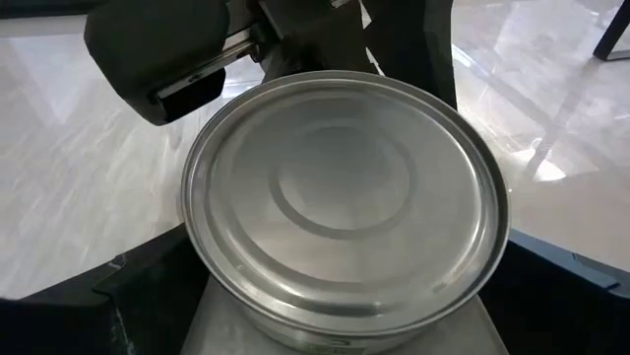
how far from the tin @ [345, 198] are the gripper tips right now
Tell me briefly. I estimate 2.4 centimeters.
